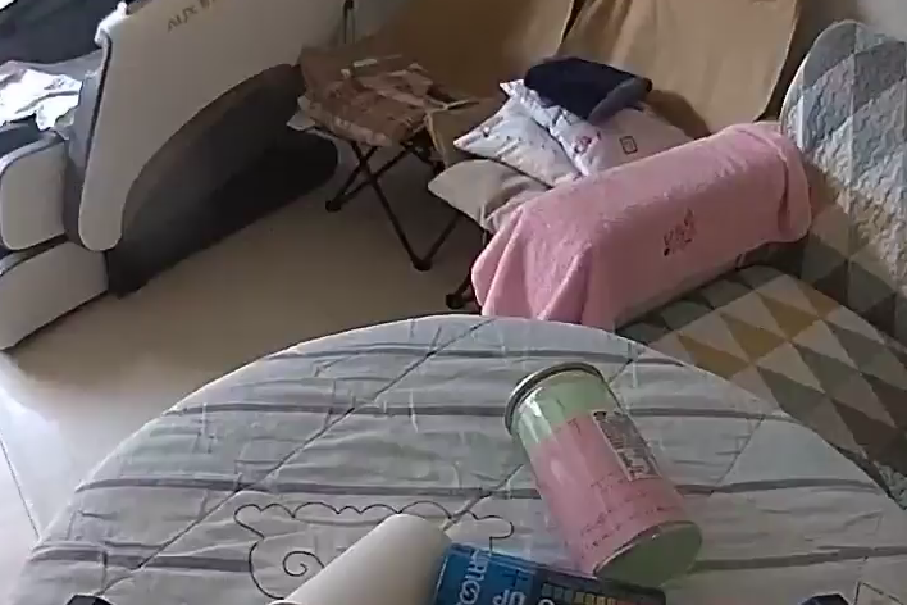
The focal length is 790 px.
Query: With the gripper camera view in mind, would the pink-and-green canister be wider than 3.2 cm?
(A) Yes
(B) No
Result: (A)
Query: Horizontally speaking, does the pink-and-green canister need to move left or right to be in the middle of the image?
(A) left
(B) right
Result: (A)
